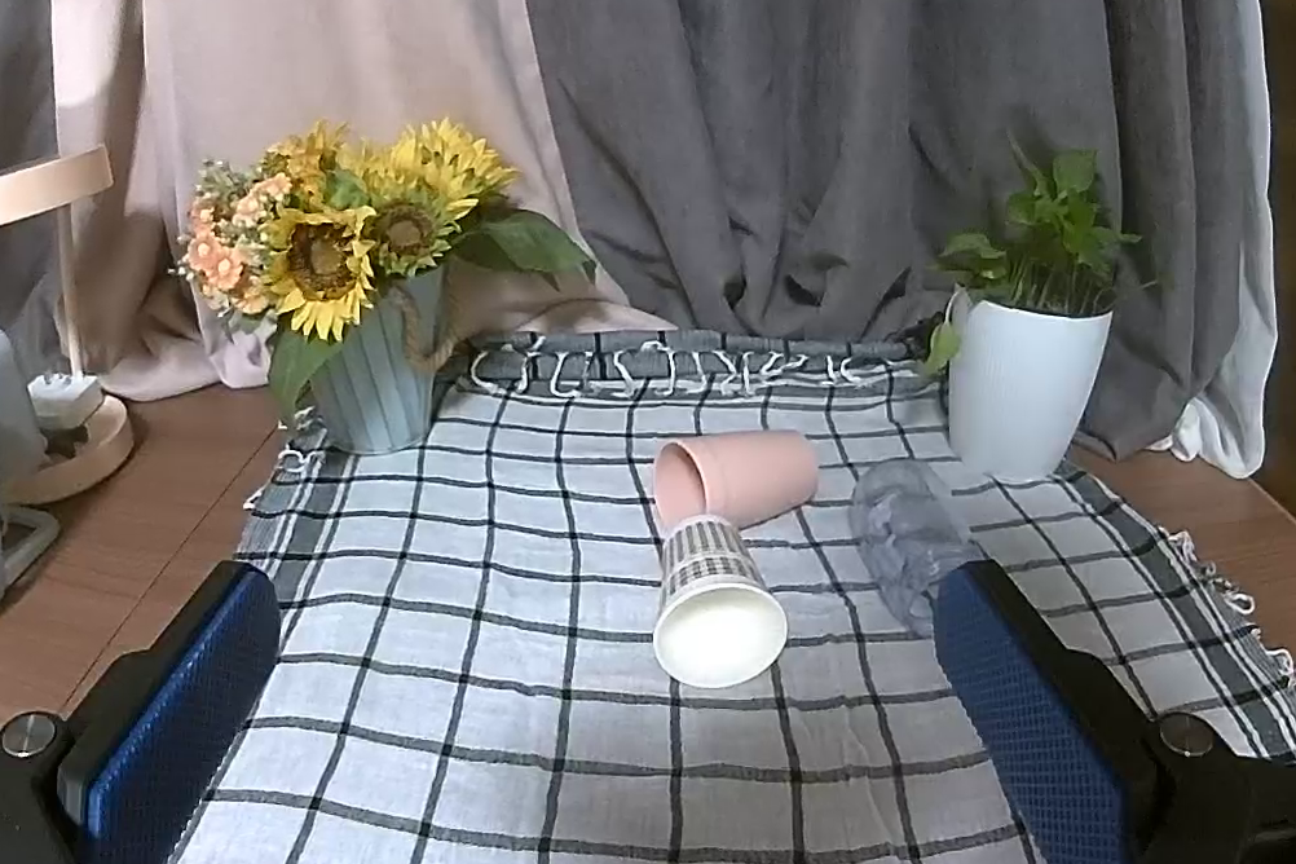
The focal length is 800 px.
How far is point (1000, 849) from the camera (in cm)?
29.2
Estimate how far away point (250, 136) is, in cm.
66.8
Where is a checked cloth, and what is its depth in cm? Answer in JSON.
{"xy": [486, 759], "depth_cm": 36.9}
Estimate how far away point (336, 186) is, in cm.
54.1
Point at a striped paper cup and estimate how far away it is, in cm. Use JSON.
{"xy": [715, 604], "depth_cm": 40.7}
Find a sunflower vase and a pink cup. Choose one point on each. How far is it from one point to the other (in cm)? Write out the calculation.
Sunflower vase: at (370, 371), depth ≈ 63.0 cm
Pink cup: at (735, 475), depth ≈ 53.4 cm
Difference in the image plane ≈ 28.8 cm
Depth difference = 63.0 - 53.4 = 9.6 cm
Straight-line distance = √(difference in the image plane² + depth difference²) = √(28.8² + 9.6²) = 30.4 cm
